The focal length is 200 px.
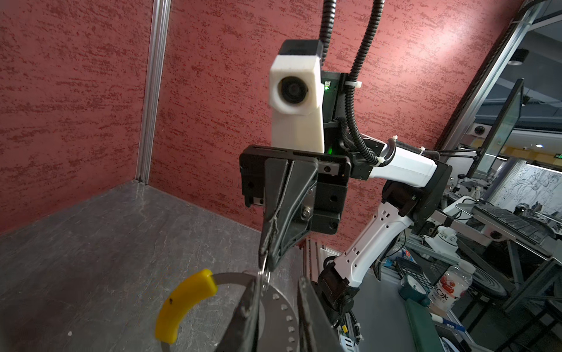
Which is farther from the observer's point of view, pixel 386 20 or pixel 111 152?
pixel 111 152

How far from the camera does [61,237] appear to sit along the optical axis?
18.67 inches

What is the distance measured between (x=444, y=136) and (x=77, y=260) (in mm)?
1064

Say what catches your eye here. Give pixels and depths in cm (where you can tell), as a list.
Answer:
- keyboard [511,219]
- monitor [501,128]: 49.6 cm

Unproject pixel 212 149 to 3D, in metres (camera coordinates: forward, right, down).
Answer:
(0.774, -0.260, -0.091)

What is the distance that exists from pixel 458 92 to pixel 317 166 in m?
0.744

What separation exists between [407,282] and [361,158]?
26.67 inches

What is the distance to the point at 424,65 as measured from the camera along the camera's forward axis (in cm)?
61.2

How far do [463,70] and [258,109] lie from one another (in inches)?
25.82

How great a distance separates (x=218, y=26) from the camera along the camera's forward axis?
0.650m

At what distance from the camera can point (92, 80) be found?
1.721 ft

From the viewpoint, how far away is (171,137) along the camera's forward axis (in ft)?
2.558

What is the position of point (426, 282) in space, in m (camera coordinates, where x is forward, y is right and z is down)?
(0.815, 0.612, 0.417)

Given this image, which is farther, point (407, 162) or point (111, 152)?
point (111, 152)

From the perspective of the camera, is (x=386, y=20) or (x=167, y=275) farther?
(x=386, y=20)

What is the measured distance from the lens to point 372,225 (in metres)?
0.463

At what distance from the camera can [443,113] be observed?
25.32 inches

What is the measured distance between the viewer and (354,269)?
455 mm
